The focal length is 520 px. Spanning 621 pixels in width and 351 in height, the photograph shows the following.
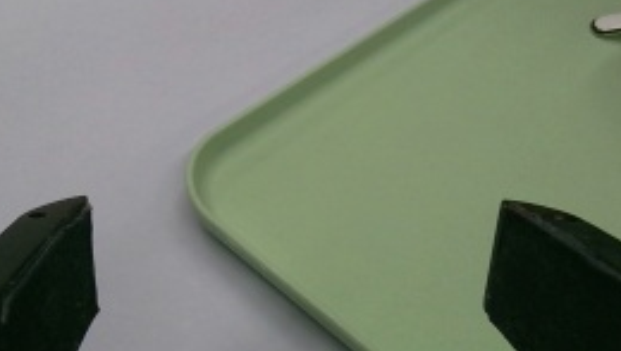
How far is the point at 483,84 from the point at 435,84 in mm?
25

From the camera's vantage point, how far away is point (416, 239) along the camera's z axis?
0.681ft

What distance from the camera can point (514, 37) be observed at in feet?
1.056

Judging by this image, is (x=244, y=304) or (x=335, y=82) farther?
(x=335, y=82)

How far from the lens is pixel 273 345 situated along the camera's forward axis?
0.559ft

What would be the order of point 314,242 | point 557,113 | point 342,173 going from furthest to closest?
point 557,113 > point 342,173 > point 314,242

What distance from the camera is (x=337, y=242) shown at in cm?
20.1

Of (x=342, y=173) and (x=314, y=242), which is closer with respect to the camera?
(x=314, y=242)

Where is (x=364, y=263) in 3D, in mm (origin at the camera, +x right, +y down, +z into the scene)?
(19, 33, 195)

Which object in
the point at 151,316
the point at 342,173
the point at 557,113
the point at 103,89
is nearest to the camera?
the point at 151,316

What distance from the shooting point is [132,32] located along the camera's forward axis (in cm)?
28.6

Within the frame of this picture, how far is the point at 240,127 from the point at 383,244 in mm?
78

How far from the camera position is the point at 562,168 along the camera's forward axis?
24.9cm

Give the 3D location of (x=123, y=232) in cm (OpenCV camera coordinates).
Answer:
(-7.3, 2.2, 19.4)

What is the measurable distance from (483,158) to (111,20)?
8.37 inches

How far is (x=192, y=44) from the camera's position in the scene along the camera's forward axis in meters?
0.284

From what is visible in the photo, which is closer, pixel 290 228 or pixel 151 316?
pixel 151 316

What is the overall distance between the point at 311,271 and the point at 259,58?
13.7 cm

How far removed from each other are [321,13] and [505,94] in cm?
11.4

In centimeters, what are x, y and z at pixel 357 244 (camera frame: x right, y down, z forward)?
(1.7, 2.7, 20.1)

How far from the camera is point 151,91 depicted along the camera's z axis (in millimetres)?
253

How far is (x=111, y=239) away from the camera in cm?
19.0

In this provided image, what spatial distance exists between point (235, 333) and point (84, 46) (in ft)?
0.611
